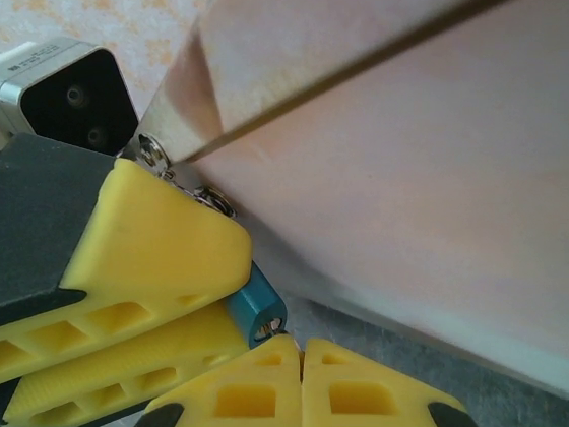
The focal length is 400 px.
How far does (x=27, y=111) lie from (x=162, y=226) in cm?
8.0

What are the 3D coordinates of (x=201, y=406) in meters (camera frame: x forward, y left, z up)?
(0.065, 0.013, -0.031)

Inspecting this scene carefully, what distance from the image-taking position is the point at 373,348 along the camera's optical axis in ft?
0.595

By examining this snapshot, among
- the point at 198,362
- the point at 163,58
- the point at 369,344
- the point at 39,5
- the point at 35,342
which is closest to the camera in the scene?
the point at 35,342

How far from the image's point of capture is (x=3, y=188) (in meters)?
0.090

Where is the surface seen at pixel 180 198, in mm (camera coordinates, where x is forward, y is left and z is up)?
(95, 25, 4)

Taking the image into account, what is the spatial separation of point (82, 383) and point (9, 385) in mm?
18

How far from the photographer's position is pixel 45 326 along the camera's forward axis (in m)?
0.083

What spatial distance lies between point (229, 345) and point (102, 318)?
0.110 feet

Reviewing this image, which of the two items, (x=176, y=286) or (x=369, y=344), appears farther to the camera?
(x=369, y=344)

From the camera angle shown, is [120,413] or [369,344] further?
[369,344]

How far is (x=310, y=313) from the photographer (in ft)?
0.729

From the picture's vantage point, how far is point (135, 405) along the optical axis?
0.367ft

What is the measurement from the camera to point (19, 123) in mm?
135

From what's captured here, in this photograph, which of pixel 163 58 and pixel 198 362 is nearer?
pixel 198 362

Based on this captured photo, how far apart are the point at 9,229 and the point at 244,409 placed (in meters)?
0.059

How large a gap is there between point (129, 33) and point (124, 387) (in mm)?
710

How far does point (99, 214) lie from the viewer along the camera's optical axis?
8.4cm

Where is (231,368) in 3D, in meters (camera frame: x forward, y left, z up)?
(0.077, 0.010, -0.030)

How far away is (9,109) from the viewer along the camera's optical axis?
13.2 centimetres

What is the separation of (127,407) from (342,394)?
0.228 feet

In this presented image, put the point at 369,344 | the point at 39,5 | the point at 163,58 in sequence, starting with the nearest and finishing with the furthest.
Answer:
the point at 369,344 → the point at 39,5 → the point at 163,58

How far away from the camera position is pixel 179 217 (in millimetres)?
93
